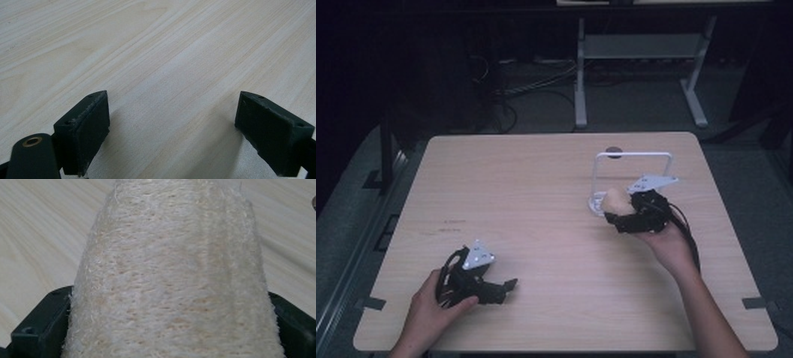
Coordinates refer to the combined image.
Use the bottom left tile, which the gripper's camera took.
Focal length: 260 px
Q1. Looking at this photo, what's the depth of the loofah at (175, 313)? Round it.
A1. ~6 centimetres

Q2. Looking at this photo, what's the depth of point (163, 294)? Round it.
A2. ~6 centimetres

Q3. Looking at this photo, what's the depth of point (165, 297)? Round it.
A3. ~6 centimetres

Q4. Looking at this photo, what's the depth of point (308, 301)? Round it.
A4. ~21 centimetres

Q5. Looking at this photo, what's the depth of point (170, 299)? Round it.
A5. ~6 centimetres

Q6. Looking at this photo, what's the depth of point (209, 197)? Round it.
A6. ~8 centimetres

